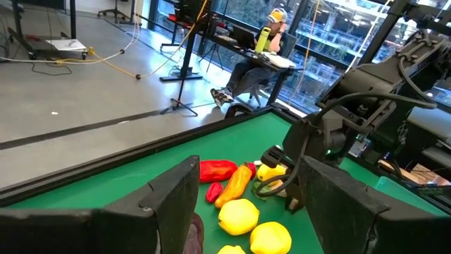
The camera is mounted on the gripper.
More than 10cm wide: is that true of the lemon near (238, 212)?
Answer:
No.
Of the lemon near (238, 212) and the red pepper near (215, 189), which has the smaller depth? Use a full sentence.
Answer:
Of the two, the lemon near (238, 212) and the red pepper near (215, 189), the one nearest the camera is the lemon.
